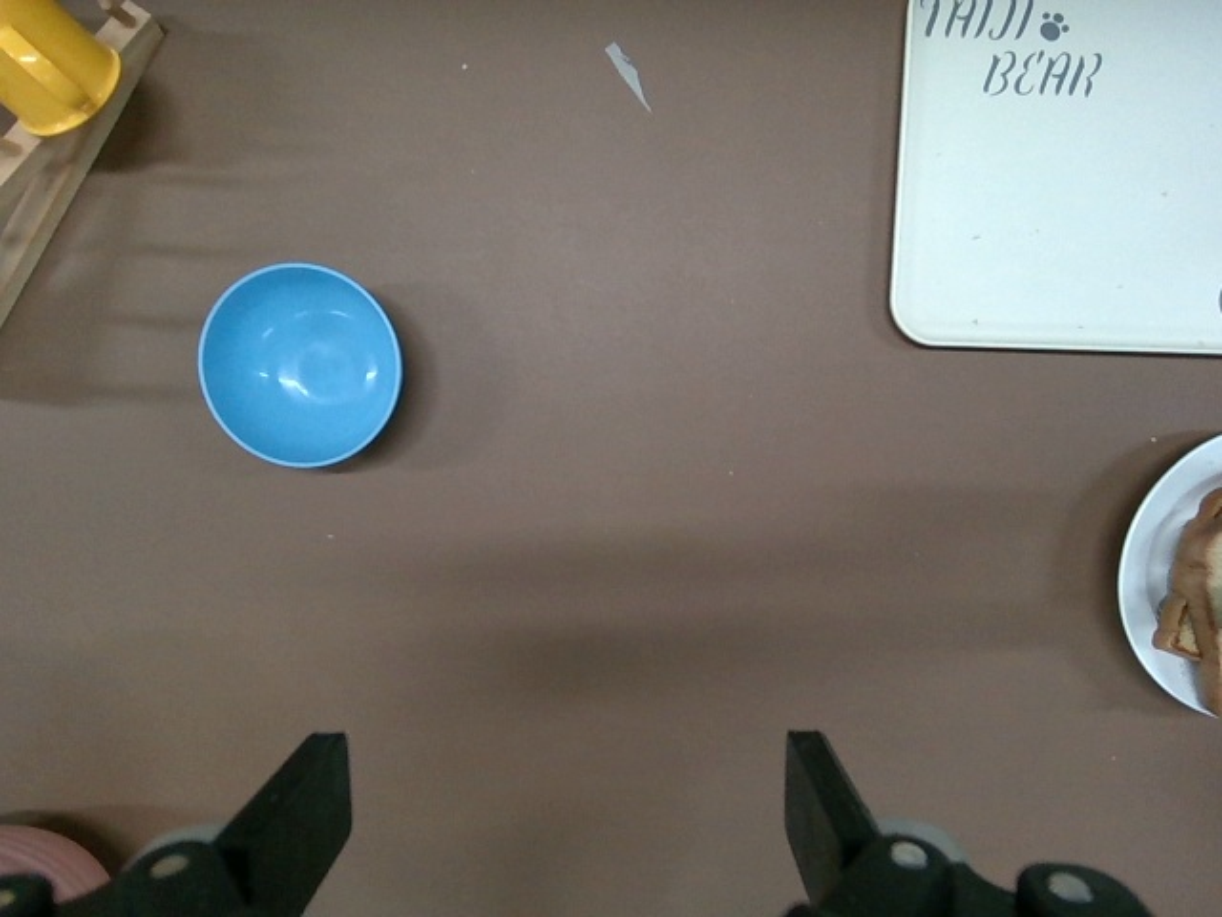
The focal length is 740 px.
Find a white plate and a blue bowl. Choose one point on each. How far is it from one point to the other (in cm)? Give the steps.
White plate: pixel (1173, 501), depth ~ 53.6 cm
Blue bowl: pixel (298, 348), depth ~ 52.6 cm
Offset in the image plane ~ 64.3 cm
Depth offset = 53.6 - 52.6 = 1.0 cm
Straight-line distance = sqrt(offset in the image plane**2 + depth offset**2) = sqrt(64.3**2 + 1.0**2) = 64.3 cm
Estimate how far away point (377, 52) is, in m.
0.518
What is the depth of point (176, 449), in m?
0.545
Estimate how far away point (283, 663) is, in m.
0.561
